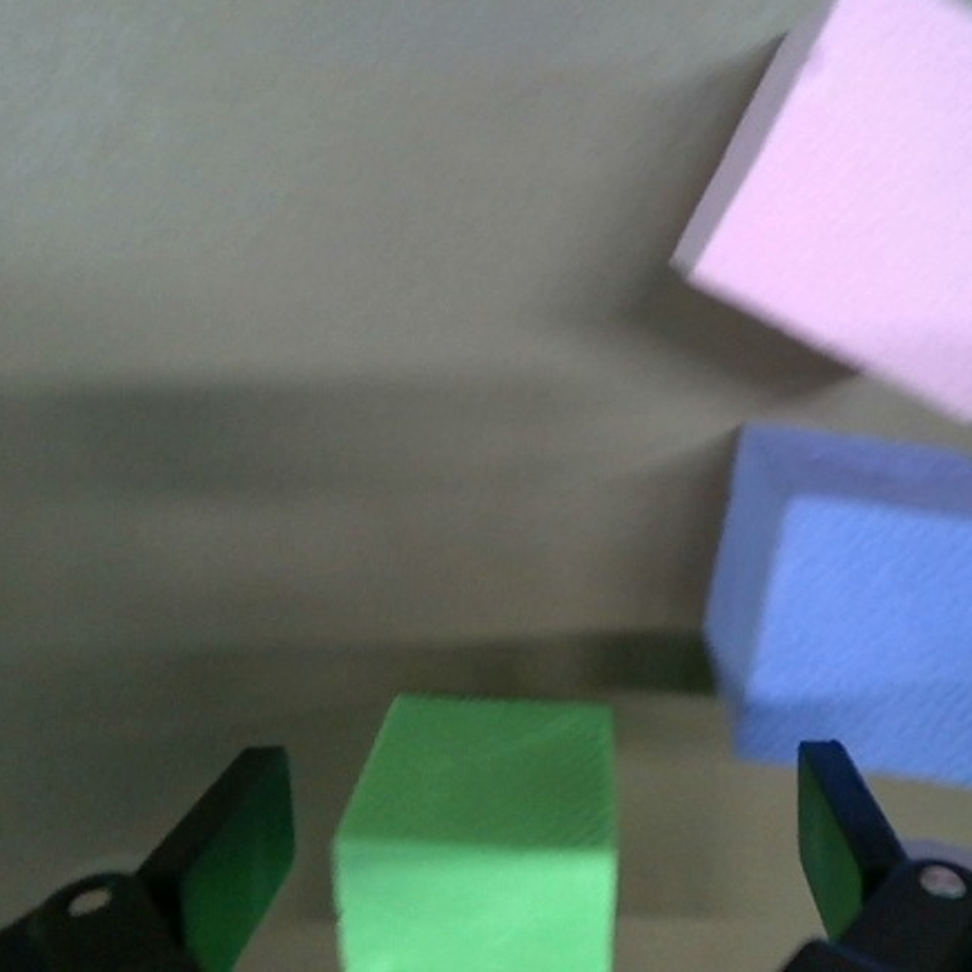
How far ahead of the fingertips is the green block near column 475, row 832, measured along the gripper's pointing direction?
0.8 centimetres in the pointing direction.

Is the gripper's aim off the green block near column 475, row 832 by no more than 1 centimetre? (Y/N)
N.

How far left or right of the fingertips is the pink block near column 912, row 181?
Roughly 6.3 centimetres right for the pink block near column 912, row 181.

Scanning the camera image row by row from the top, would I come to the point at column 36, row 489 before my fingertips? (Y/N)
Y.

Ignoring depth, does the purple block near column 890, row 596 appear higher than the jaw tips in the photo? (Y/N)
Y.

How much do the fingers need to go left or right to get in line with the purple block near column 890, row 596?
Estimate: 6.7 centimetres right.

